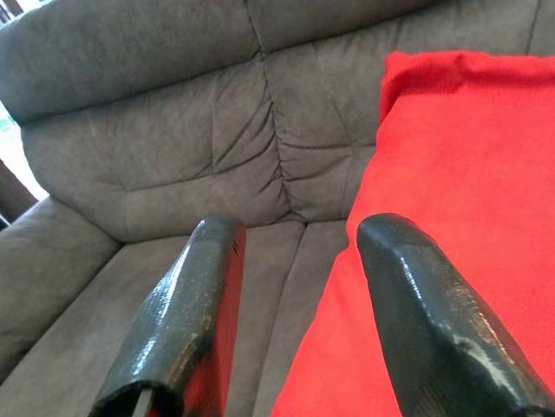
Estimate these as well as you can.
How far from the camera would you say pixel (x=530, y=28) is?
Roughly 47.4 centimetres from the viewpoint.
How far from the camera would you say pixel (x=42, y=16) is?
Roughly 67.6 centimetres from the viewpoint.
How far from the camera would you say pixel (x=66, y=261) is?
Roughly 77.6 centimetres from the viewpoint.
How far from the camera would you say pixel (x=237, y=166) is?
Roughly 69.6 centimetres from the viewpoint.
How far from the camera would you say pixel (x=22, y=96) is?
Roughly 78.1 centimetres from the viewpoint.
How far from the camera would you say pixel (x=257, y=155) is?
Roughly 68.2 centimetres from the viewpoint.
